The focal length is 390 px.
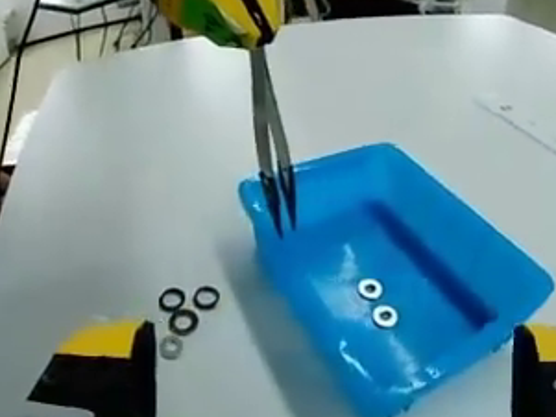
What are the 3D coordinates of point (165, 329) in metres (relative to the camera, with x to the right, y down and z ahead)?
(-0.072, 0.077, 0.231)

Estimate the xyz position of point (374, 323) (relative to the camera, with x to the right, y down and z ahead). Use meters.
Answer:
(0.055, 0.071, 0.223)

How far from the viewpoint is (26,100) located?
7.828 ft

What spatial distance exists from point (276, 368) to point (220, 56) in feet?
1.744

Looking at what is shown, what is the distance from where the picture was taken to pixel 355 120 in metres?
0.419

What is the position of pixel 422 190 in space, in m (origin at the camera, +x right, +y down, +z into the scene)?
(0.099, -0.011, 0.257)

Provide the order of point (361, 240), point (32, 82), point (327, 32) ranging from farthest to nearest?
point (32, 82) → point (327, 32) → point (361, 240)

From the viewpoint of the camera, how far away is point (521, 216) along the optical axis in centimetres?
28.4

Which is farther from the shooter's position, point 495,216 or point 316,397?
point 495,216

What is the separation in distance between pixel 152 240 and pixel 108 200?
0.076 m

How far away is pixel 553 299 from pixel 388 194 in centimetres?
15.0

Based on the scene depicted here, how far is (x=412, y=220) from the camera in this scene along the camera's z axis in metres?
0.274

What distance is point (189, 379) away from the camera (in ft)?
0.671

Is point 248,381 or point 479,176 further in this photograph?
point 479,176

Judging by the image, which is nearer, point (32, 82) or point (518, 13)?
point (518, 13)

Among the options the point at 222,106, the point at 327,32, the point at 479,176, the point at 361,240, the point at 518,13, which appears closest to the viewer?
the point at 361,240

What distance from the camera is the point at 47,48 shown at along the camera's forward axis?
3439mm

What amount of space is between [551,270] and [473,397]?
12.5 cm

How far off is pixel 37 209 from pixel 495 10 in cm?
327.5

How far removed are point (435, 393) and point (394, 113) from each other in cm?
33.1

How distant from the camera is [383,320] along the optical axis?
0.224m

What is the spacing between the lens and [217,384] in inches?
7.97

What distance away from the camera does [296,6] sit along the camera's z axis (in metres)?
2.181
